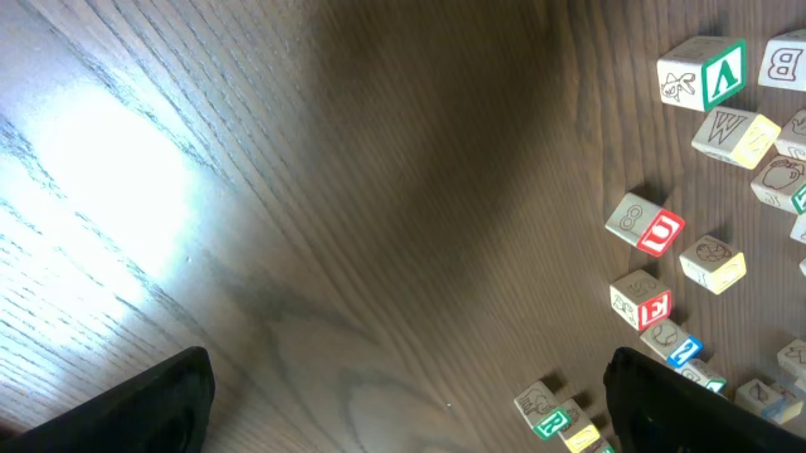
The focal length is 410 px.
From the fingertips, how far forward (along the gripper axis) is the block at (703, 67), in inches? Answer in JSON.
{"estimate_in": 6.8}

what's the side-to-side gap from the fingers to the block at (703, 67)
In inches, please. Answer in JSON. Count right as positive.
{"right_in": 6.6}

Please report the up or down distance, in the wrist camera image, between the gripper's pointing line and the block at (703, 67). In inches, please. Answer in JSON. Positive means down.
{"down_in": -2.1}

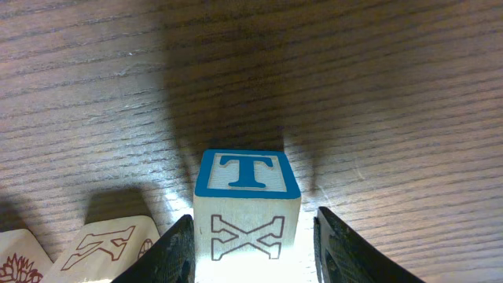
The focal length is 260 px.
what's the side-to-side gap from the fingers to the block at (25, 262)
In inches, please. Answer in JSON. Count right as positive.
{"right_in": -3.5}

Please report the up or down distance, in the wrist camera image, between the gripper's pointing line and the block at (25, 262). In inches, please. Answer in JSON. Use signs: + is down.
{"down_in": 0.6}

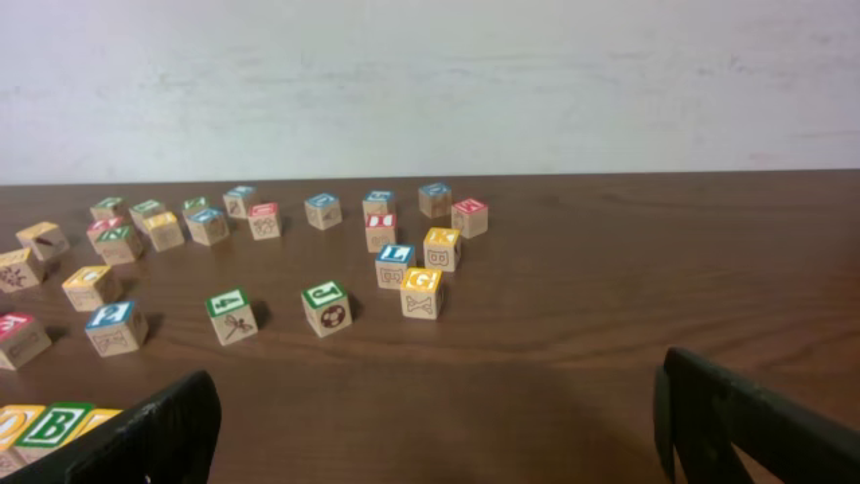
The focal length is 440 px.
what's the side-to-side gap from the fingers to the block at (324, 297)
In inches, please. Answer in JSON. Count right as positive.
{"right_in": -3.3}

